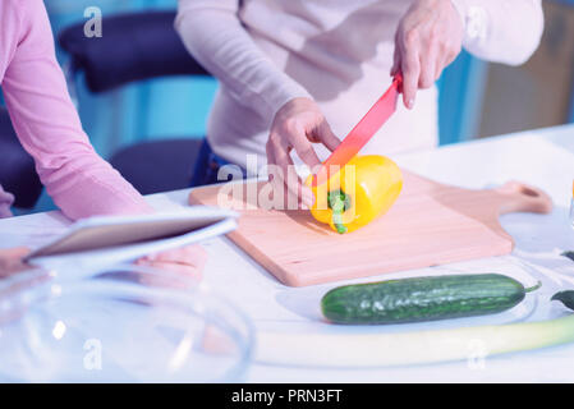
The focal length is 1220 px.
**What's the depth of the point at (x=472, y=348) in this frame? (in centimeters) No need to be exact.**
112

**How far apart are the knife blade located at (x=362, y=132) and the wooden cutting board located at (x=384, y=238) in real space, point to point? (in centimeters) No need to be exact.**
12

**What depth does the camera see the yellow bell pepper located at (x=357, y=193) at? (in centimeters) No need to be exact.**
132

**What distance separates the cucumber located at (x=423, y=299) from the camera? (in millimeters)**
1153

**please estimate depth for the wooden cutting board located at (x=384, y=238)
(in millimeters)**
1312

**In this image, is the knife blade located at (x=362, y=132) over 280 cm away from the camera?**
Nope.

